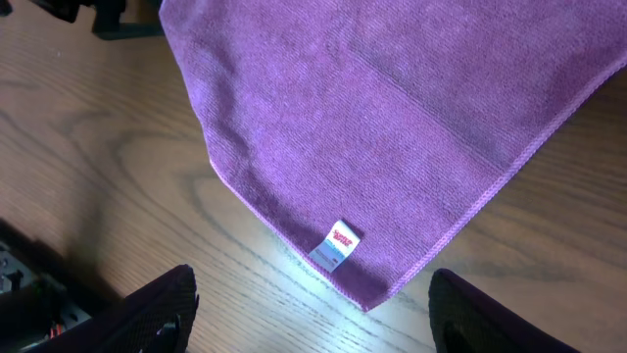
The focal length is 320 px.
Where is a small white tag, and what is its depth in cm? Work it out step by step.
Location: (336, 248)
Opposite edges: (320, 265), (350, 230)
Apparent span = √((350 - 320)² + (265 - 230)²) = 46 px
True span ≈ 3.3 cm
Depth = focal length · true span / apparent span = 320 · 3.3 / 46 = 23.0 cm
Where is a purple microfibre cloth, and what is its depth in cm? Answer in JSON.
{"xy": [379, 106], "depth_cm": 21.6}
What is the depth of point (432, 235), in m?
0.21
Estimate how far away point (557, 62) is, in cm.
17.4
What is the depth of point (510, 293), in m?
0.19
